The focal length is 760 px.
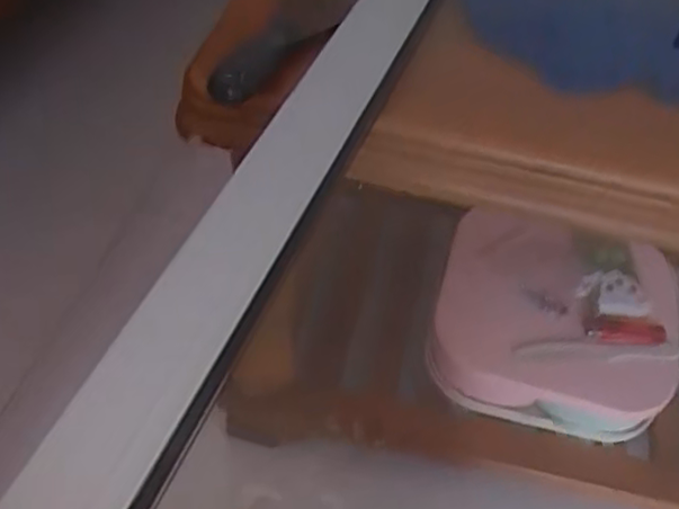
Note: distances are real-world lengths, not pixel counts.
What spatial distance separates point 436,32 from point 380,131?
0.135 meters

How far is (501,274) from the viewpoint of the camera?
83.7 centimetres

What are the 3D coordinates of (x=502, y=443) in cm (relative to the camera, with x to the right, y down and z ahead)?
(17.3, 20.0, 80.0)

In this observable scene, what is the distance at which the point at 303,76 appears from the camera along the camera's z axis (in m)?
0.528

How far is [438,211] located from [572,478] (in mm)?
408

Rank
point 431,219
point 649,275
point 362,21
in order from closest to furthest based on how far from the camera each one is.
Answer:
1. point 362,21
2. point 649,275
3. point 431,219

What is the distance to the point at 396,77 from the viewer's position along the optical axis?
535 mm

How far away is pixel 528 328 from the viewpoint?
78.7cm

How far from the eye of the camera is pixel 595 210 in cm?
51.2

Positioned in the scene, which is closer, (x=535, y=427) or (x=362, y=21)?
(x=362, y=21)

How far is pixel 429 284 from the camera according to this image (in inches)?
43.23

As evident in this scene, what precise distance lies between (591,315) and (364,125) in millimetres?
414

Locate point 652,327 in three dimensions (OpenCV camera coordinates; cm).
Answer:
(32.9, 7.6, 79.0)

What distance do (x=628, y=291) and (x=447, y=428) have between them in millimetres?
244

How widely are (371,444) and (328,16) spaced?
1.475 ft

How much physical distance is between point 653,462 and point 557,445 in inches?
3.77

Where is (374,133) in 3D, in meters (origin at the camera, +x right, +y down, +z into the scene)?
(0.023, -0.079, 0.494)

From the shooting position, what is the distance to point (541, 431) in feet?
2.604

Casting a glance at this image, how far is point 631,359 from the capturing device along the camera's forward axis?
765 mm

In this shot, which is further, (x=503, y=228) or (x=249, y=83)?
(x=503, y=228)

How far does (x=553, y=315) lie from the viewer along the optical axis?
80.3 centimetres

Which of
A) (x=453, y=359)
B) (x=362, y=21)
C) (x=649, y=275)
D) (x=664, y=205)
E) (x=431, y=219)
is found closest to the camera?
(x=664, y=205)

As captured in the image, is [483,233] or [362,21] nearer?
[362,21]
